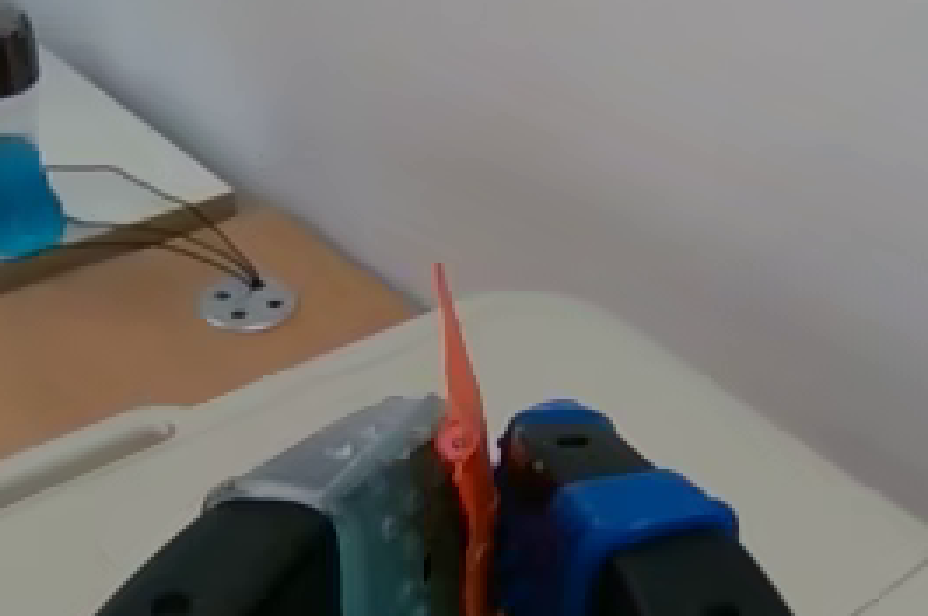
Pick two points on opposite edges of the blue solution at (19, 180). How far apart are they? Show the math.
Real size ≈ 8.9 cm
Edge pixels: (19, 138), (19, 253)
Size in the image = 253 - 138 = 115 px
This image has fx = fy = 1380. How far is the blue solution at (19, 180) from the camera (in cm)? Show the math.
Distance = focal length * real size / size in the image = 1380 * 8.9 / 115 = 106.8 cm
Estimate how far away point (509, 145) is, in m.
0.93
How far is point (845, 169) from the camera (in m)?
0.73
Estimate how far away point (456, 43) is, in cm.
92.3
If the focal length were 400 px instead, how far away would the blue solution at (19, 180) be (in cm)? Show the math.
Distance = focal length * real size / size in the image = 400 * 8.9 / 115 = 31.0 cm
